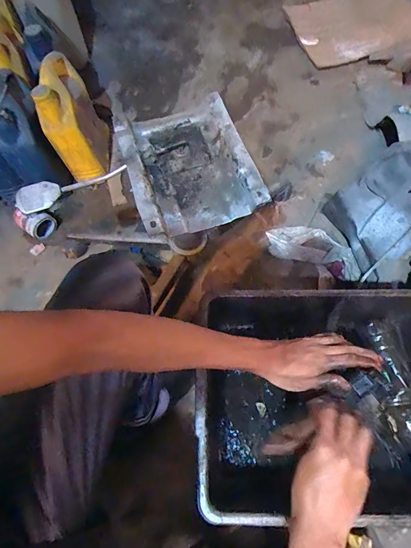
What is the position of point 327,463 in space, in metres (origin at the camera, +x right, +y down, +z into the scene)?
(0.123, 0.190, 0.335)

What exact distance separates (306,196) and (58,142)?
67.0cm

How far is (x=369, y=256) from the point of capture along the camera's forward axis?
770mm

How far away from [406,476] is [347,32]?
4.473ft

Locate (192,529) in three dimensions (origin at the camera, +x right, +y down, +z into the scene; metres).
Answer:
(-0.025, 0.503, 0.655)

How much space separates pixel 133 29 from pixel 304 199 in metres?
0.815

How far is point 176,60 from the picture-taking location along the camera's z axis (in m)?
1.056

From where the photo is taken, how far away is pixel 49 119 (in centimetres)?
77.8

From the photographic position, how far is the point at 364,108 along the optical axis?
41.96 inches

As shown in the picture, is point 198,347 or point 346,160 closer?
point 198,347

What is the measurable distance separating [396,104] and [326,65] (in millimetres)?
279

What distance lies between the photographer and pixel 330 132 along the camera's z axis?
103.5 cm

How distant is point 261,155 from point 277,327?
2.135 ft

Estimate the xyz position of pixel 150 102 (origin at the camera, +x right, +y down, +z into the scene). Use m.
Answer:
(-0.191, -0.600, 1.169)

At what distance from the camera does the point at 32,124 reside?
769 mm

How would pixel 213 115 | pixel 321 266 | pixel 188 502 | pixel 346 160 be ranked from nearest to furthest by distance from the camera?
pixel 213 115 < pixel 188 502 < pixel 321 266 < pixel 346 160

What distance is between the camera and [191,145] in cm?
51.9

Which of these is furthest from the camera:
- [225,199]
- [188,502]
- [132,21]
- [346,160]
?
[132,21]

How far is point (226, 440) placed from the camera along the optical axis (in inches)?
21.35

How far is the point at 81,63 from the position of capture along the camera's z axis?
117.7 centimetres

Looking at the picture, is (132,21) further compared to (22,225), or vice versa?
(132,21)

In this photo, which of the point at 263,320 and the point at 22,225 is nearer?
the point at 263,320

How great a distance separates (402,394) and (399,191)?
1.462ft
